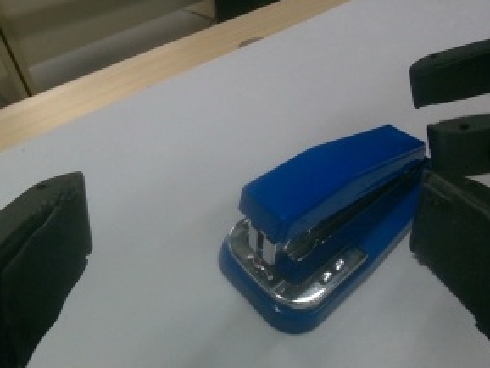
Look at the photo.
> How long is the blue stapler at its longest point?
I'd say 4.6 inches.
